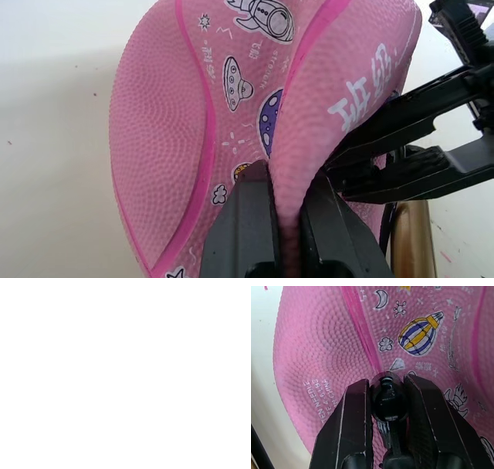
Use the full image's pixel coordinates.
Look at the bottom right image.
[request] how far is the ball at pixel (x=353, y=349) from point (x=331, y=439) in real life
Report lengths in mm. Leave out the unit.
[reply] 44
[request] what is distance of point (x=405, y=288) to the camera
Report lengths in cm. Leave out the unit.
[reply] 8.8
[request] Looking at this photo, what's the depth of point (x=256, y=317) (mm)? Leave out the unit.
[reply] 127
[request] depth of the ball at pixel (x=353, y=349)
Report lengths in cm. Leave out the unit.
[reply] 9.8
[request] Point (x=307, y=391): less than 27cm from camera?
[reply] Yes.
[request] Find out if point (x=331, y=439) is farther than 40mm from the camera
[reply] Yes.
